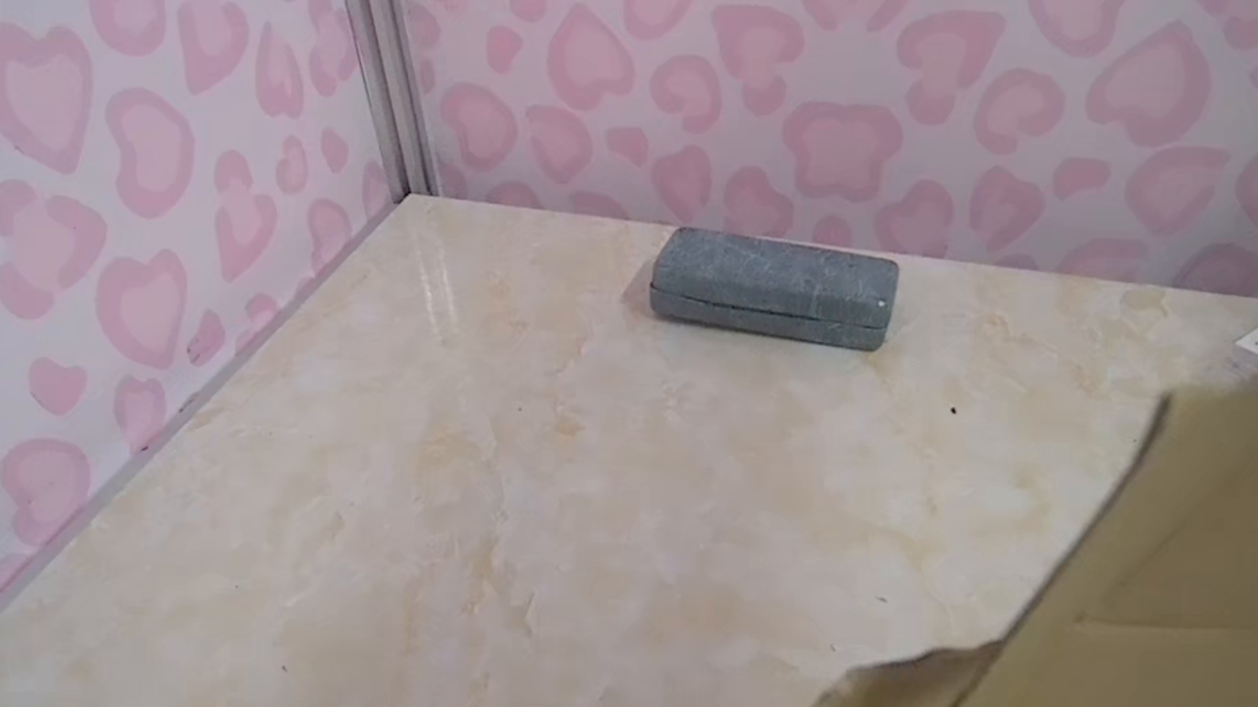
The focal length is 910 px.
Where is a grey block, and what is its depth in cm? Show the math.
Pixel: (801, 292)
Endpoints: (654, 270), (893, 306)
Apparent size = √((893 - 654)² + (306 - 270)²) = 242 px
Physical size ≈ 15.9 cm
Distance from the camera = focal length × physical size / apparent size = 910 × 15.9 / 242 = 59.8 cm
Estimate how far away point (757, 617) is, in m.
0.453
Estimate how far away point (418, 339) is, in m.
0.638
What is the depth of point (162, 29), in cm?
56.7
